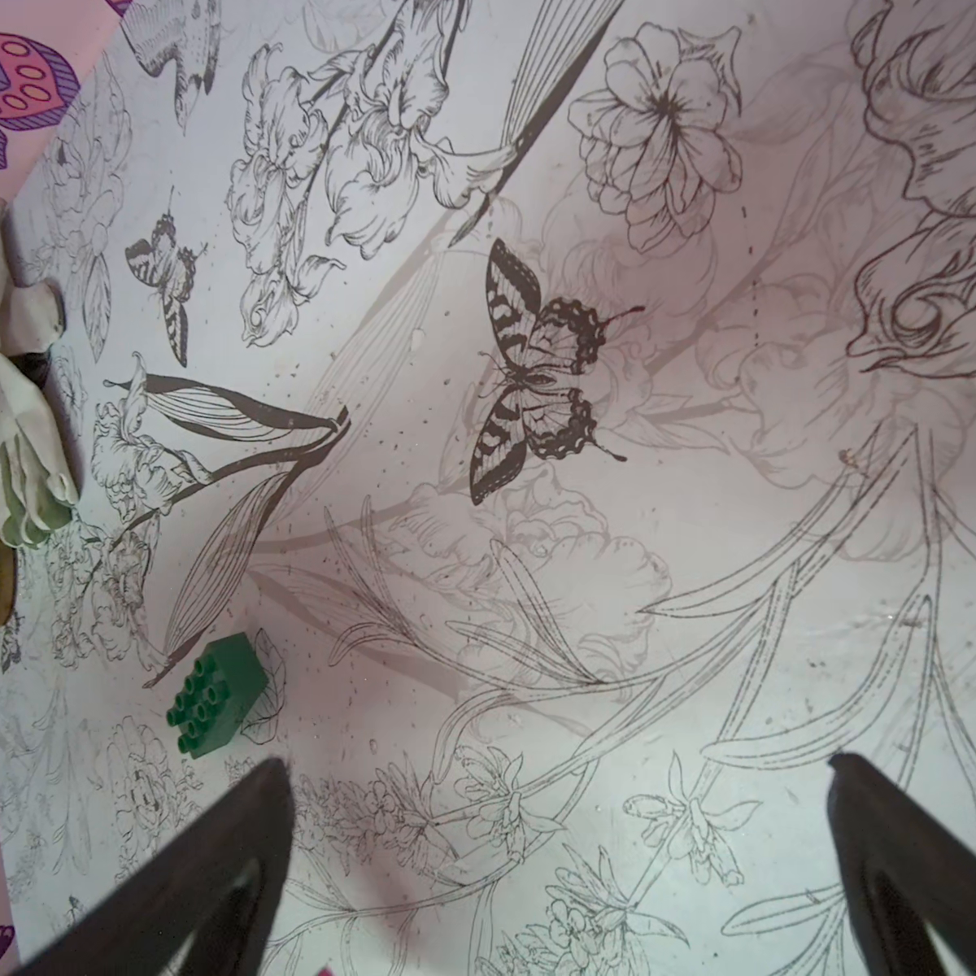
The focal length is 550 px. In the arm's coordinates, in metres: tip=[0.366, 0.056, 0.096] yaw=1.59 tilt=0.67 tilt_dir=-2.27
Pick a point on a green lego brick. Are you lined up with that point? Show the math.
Green lego brick: at (227, 679)
Where the gripper would land, going straight down: (709, 642)
Error right in the picture ≈ -0.244 m
Error up in the picture ≈ -0.055 m
Picture right, in the arm's axes = (cos(yaw), sin(yaw)) = (cos(1.59), sin(1.59)) = (-0.019, 1.000)
Picture up, in the arm's axes = (-sin(yaw), cos(yaw)) = (-1.000, -0.019)
Move = error right * picture right + error up * picture up = -0.244 * (-0.019, 1.000) + (-0.055) * (-1.000, -0.019) = (0.060, -0.243) m
New position = tip + move = (0.366, 0.056) + (0.060, -0.243) = (0.426, -0.187) m
Length of the move = sqrt(0.060^2 + (-0.243)^2) = 0.250 m
Lined up (within 0.02 m)? 0.250 >= 0.02, so no
